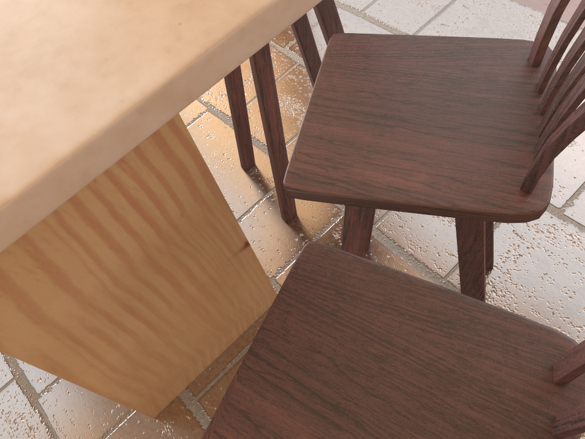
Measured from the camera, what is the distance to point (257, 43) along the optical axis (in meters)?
0.50

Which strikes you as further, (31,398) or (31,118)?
(31,398)

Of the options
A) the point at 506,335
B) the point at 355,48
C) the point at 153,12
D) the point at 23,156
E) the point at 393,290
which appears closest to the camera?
the point at 23,156

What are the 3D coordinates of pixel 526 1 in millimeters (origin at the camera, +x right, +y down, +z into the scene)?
(1015, -946, 2199)

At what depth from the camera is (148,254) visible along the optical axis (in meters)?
1.11

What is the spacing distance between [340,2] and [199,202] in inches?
67.0

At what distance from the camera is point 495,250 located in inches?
64.6

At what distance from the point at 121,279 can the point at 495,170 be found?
2.55 feet

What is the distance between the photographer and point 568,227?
1635 mm

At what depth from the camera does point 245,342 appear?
5.37 ft

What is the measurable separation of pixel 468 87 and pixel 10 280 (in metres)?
0.88

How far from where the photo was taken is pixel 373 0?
2.39m

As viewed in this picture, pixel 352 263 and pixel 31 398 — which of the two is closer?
pixel 352 263

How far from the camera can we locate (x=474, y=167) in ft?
2.67

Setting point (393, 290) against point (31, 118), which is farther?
point (393, 290)

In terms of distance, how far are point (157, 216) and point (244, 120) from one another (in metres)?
0.81

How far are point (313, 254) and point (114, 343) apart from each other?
26.2 inches

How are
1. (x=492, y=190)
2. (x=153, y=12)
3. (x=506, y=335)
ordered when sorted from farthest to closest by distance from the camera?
1. (x=492, y=190)
2. (x=506, y=335)
3. (x=153, y=12)

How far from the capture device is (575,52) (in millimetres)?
730

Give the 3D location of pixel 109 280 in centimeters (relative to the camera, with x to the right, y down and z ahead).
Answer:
(-39, 13, 107)

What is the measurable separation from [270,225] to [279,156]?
338mm

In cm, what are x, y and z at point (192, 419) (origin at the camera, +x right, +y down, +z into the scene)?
(-31, 61, 154)

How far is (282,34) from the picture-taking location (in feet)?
7.82
